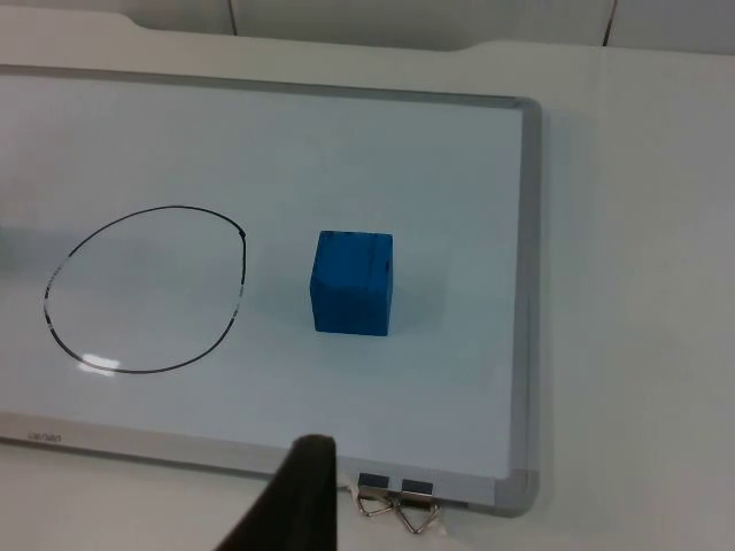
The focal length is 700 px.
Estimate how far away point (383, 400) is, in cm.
43.5
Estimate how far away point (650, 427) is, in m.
0.422
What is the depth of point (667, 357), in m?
0.455
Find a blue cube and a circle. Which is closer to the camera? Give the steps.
Blue cube: at (354, 282), depth ≈ 42.9 cm
Circle: at (142, 289), depth ≈ 50.0 cm
Comparison: 42.9 < 50.0
Closer to the camera: blue cube
